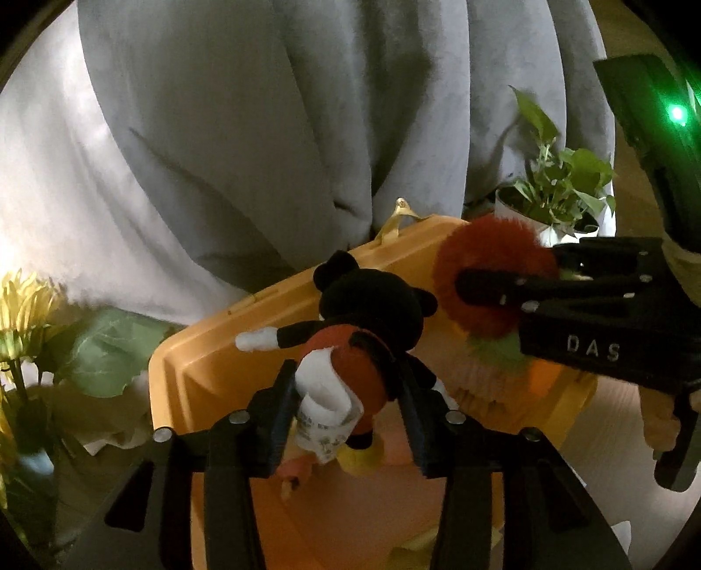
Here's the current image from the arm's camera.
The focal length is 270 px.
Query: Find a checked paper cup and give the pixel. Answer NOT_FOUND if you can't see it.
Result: NOT_FOUND
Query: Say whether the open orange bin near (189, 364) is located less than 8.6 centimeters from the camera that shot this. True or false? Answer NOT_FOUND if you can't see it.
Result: false
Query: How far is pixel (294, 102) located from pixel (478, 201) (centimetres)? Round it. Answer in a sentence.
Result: The distance from pixel (294, 102) to pixel (478, 201) is 35 centimeters.
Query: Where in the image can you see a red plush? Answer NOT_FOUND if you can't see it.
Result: (490, 242)
